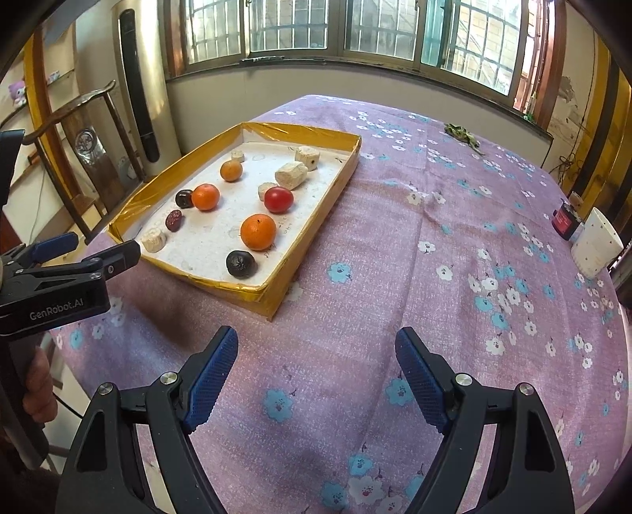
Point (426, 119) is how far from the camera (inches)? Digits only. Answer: 22.8
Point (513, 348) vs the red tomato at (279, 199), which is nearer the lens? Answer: point (513, 348)
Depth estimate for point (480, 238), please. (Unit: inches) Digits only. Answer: 10.3
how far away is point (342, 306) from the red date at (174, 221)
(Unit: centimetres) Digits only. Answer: 20.9
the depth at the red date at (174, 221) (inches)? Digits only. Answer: 9.7
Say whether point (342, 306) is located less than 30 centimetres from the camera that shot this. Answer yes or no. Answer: yes
